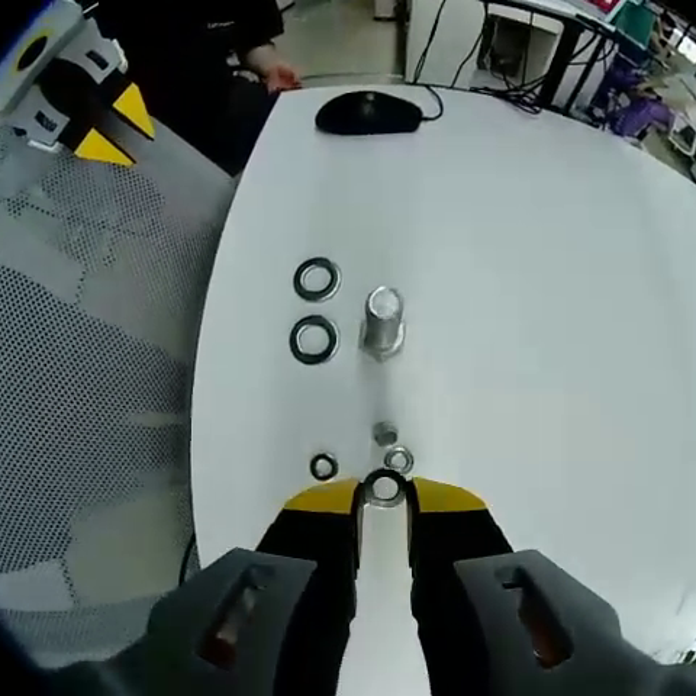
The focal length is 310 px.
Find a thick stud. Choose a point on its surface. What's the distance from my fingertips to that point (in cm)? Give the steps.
Where the fingertips would meet: at (397, 472), depth ≈ 12.8 cm
Thick stud: at (383, 322), depth ≈ 14.9 cm
Ahead = object depth − fingertip depth = 14.9 − 12.8 = 2.1 cm
Right of the fingertips ≈ -0.6 cm
Down from the fingertips ≈ -6.8 cm
Distance = √(ahead² + right² + down²) = √(2.1² + (-0.6)² + (-6.8)²) = 7.1 cm
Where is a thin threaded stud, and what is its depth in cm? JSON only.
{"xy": [384, 434], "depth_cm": 19.4}
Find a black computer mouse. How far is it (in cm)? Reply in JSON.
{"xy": [367, 112], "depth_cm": 24.4}
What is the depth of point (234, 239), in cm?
23.5
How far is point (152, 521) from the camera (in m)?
0.185
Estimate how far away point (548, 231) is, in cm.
23.3
